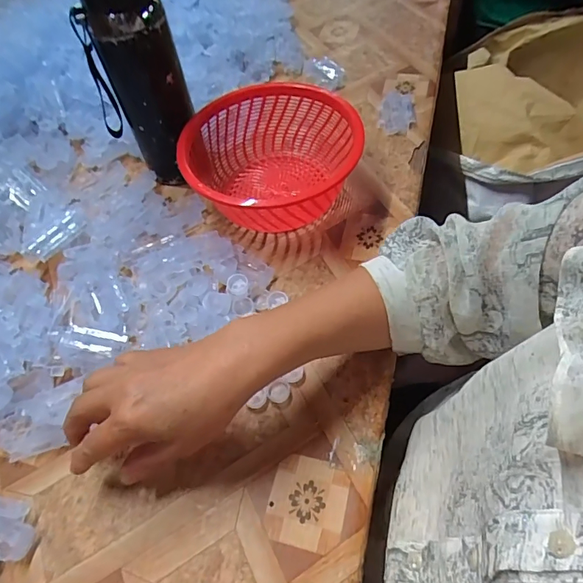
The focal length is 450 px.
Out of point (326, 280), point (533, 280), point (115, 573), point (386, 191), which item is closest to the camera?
point (533, 280)

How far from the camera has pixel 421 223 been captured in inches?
14.00

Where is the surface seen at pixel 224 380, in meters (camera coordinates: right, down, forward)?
(-0.044, 0.058, 0.296)

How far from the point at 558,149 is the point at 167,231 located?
576mm

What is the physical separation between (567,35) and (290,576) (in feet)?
3.159

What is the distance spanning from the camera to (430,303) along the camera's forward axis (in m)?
0.325

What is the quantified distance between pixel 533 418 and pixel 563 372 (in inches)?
2.05

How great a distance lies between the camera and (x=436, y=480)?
0.342 metres

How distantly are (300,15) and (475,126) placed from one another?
34.4 cm

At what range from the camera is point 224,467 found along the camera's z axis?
0.361 metres

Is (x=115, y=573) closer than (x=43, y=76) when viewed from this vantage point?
Yes

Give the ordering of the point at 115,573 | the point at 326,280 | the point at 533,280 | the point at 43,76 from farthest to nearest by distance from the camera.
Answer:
1. the point at 43,76
2. the point at 326,280
3. the point at 115,573
4. the point at 533,280

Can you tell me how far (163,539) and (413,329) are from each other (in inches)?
9.53

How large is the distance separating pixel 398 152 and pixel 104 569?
498 millimetres

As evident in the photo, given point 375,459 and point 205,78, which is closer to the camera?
point 375,459

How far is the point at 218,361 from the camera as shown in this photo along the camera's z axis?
302 mm

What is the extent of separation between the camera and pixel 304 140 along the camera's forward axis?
54.2 cm

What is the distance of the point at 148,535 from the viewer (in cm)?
33.6

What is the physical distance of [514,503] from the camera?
0.731ft

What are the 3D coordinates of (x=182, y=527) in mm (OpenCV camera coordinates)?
(-82, 176, 337)

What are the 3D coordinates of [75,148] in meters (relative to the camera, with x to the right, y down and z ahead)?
(-0.281, -0.186, 0.586)

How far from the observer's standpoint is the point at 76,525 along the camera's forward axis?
1.128ft

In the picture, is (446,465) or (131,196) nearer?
(446,465)
